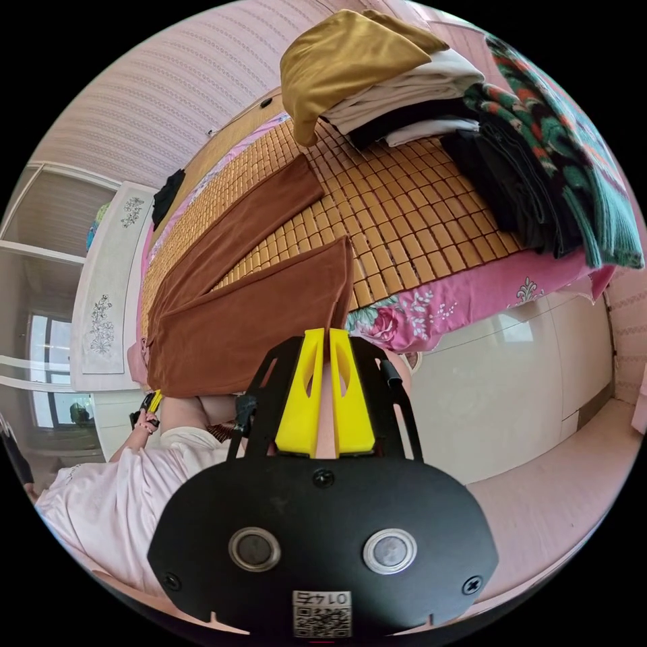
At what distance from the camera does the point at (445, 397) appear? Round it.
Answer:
Around 71 cm.
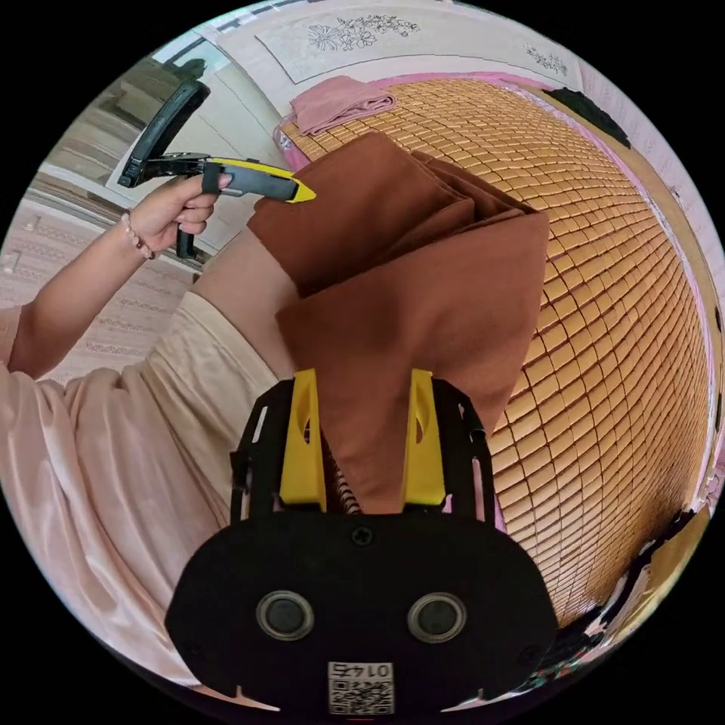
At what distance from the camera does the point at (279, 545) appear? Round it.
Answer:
Around 4 cm.
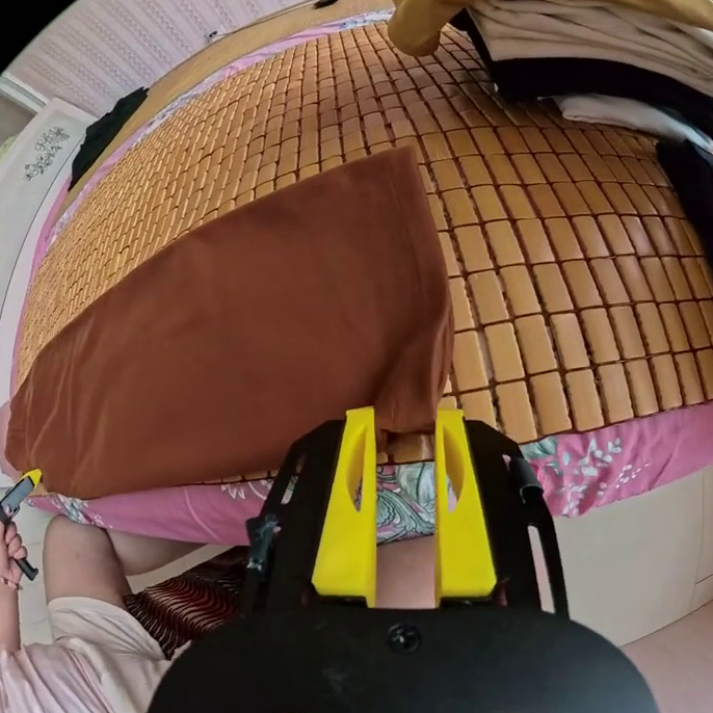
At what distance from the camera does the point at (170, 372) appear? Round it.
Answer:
Around 27 cm.
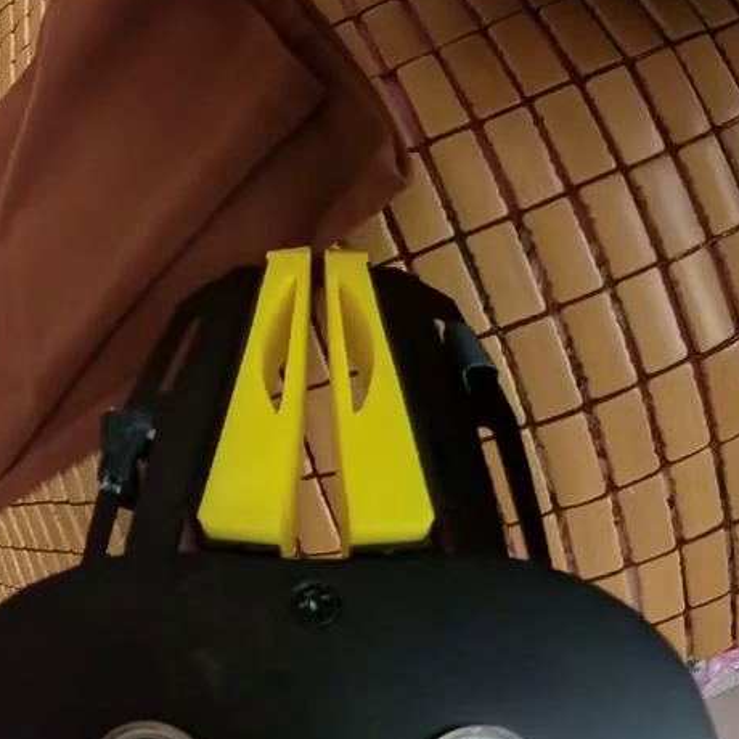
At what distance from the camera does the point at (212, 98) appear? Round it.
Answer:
Around 21 cm.
